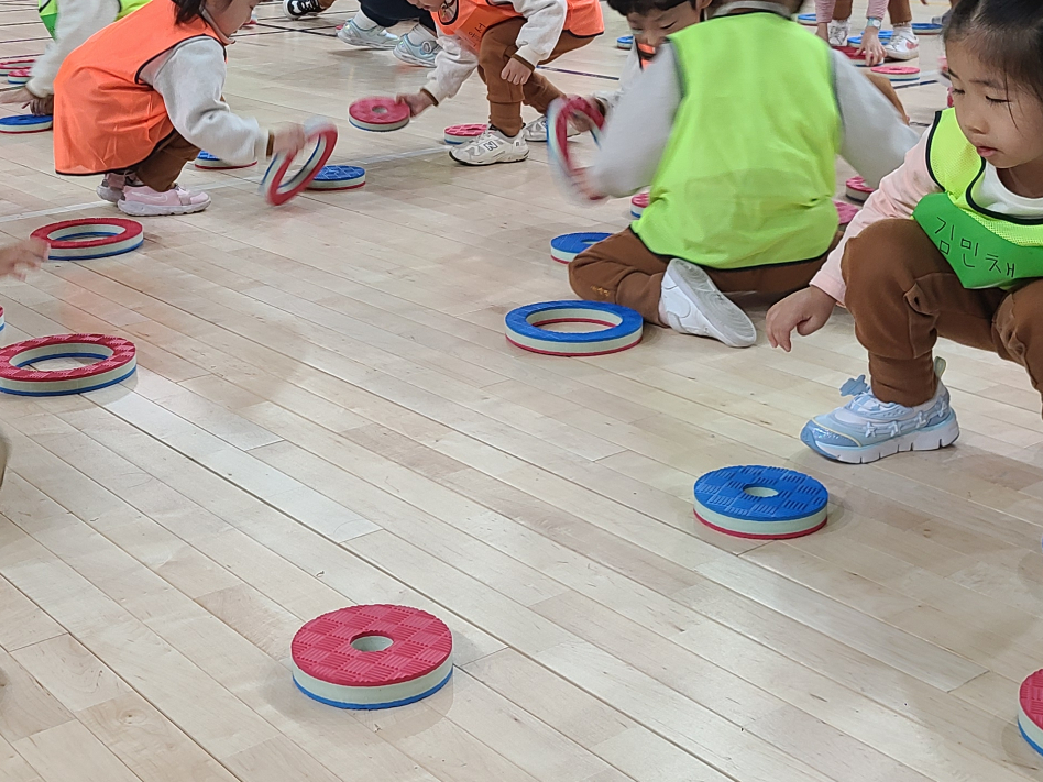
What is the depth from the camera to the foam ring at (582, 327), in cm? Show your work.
Opposite edges: (505, 326), (642, 326)
Physical size across the line of sight ≈ 27.5 cm
Size in pixels = 642 − 505 = 137 px
Focal length ≈ 1540 px
Distance = focal length × physical size / size in pixels = 1540 × 27.5 / 137 = 309.1 cm
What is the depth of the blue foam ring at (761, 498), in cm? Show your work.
Opposite edges: (694, 501), (828, 501)
Physical size across the line of sight ≈ 19.1 cm
Size in pixels = 828 − 694 = 134 px
Distance = focal length × physical size / size in pixels = 1540 × 19.1 / 134 = 219.5 cm
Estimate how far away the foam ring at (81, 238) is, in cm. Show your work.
Opposite edges: (34, 237), (141, 224)
Physical size across the line of sight ≈ 27.2 cm
Size in pixels = √((141 − 34)² + (237 − 224)²) = 108 px
Distance = focal length × physical size / size in pixels = 1540 × 27.2 / 108 = 387.9 cm
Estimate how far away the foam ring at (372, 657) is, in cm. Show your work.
Opposite edges: (291, 656), (450, 656)
Physical size across the line of sight ≈ 18.7 cm
Size in pixels = 450 − 291 = 159 px
Distance = focal length × physical size / size in pixels = 1540 × 18.7 / 159 = 181.1 cm
